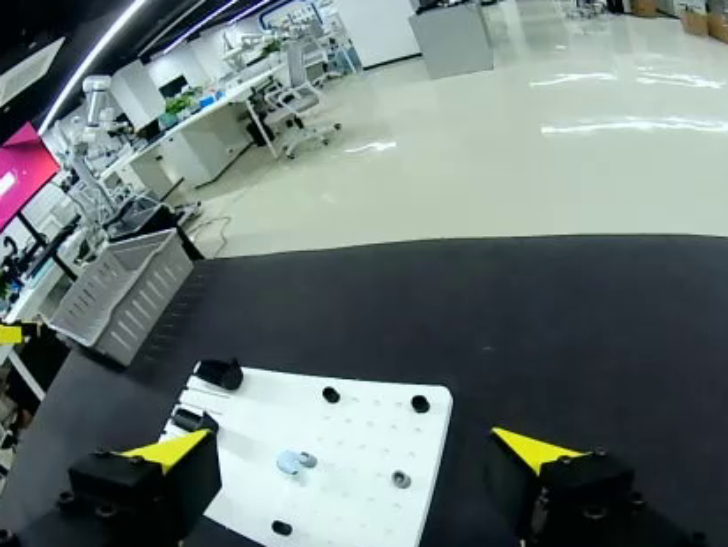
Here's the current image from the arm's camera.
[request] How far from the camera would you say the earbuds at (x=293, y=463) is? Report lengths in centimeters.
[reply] 26.7 centimeters
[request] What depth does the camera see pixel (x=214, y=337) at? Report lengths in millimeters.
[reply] 443 millimeters
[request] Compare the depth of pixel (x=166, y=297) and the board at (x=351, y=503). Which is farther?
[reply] pixel (x=166, y=297)
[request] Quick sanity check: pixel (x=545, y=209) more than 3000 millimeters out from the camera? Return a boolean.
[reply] false
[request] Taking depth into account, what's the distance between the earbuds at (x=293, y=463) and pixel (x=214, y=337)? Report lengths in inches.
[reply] 9.1 inches
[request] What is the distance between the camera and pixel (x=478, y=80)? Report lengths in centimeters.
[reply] 306.7 centimeters
